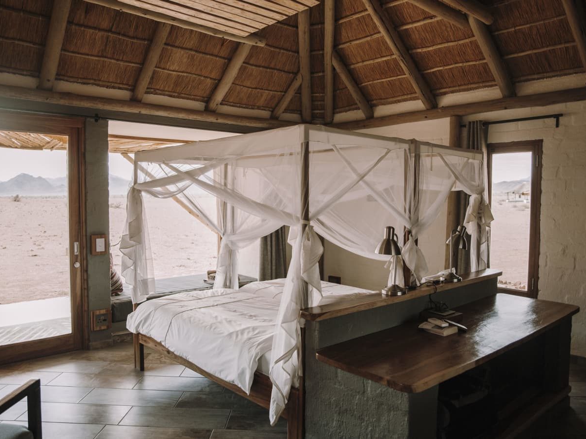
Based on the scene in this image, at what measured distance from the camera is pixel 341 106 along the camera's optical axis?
6.22 meters

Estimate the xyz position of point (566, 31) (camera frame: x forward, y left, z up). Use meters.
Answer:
(4.01, -2.41, 1.66)

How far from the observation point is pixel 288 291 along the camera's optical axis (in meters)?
2.59

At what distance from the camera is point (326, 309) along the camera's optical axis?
8.29ft

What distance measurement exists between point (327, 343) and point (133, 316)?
2.09 meters

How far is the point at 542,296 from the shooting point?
175 inches

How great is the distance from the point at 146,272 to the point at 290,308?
1.99 m

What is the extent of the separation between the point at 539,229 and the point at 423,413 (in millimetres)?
3052

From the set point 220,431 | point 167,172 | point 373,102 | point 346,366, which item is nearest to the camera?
point 346,366

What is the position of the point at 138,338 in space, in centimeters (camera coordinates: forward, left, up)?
(388, 134, -103)

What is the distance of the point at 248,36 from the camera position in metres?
4.70

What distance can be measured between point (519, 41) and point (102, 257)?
182 inches

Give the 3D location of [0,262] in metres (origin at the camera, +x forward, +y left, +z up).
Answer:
(4.08, 2.67, -0.39)

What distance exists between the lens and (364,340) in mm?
2620

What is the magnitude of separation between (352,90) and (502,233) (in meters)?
2.51

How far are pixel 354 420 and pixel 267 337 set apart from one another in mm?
819

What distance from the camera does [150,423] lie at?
3.03m

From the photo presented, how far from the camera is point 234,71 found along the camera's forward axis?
5.14 metres

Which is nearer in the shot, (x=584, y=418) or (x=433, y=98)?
(x=584, y=418)

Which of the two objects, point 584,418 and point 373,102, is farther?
point 373,102

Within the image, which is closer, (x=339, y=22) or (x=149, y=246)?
(x=149, y=246)

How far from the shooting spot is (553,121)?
4.34 metres

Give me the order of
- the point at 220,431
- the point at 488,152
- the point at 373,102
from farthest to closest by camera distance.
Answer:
the point at 373,102 > the point at 488,152 > the point at 220,431
